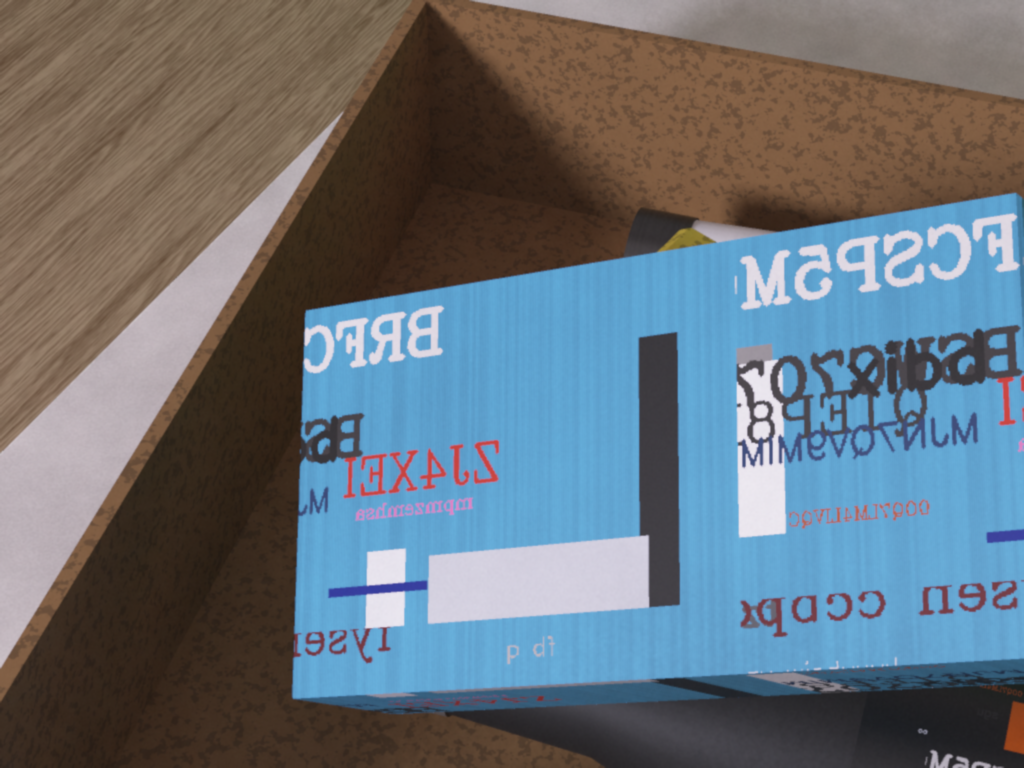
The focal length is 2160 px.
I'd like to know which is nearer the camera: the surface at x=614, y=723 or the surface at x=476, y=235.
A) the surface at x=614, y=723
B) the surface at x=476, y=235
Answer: A
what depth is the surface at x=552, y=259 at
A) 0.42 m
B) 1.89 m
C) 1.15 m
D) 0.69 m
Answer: D
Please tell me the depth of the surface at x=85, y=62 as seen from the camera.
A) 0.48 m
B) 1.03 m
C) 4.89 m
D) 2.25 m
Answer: D
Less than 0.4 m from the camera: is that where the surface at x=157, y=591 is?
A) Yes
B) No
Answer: B
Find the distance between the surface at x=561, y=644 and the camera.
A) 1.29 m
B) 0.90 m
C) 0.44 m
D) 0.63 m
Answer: C
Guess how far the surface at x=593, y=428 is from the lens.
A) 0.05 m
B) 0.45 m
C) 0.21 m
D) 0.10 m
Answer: B
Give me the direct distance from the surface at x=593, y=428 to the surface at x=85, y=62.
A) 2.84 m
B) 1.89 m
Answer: B
